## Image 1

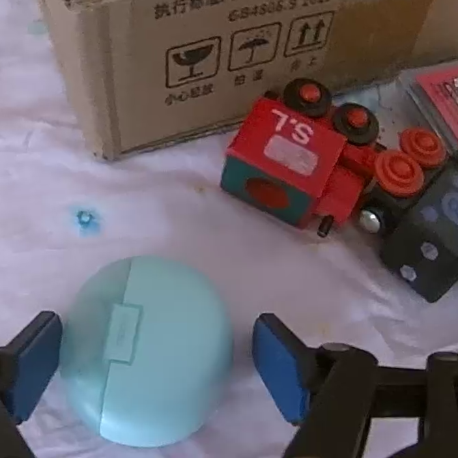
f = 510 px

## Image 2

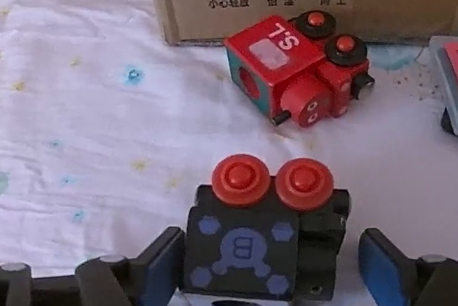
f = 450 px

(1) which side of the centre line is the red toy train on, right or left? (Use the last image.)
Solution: right
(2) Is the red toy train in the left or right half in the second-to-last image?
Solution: right
